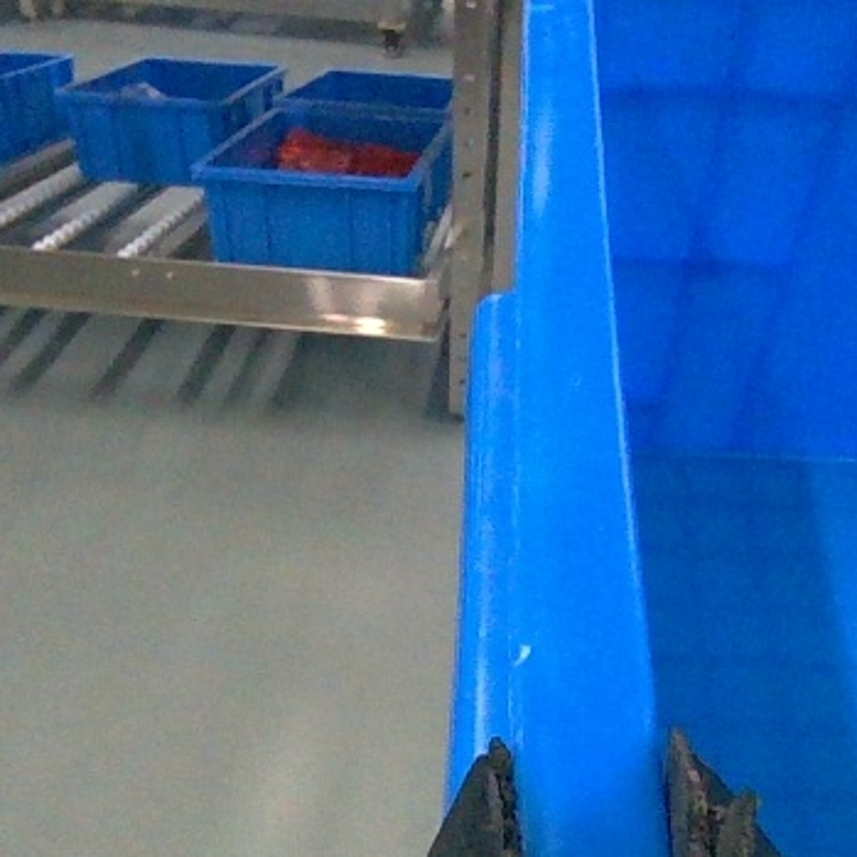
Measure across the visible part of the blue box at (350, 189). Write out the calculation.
Actual size: about 38.9 cm
Opposite edges: (196, 177), (446, 197)
Size in the image = sqrt((446 - 196)^2 + (197 - 177)^2) = 251 px
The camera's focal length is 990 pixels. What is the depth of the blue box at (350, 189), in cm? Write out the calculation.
Distance from the camera = focal length * actual size / size in the image = 990 * 38.9 / 251 = 153.4 cm
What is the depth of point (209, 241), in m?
1.65
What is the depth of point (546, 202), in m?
0.16
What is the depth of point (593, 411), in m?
0.13
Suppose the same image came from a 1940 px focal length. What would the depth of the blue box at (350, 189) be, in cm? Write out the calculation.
Distance from the camera = focal length * actual size / size in the image = 1940 * 38.9 / 251 = 300.7 cm
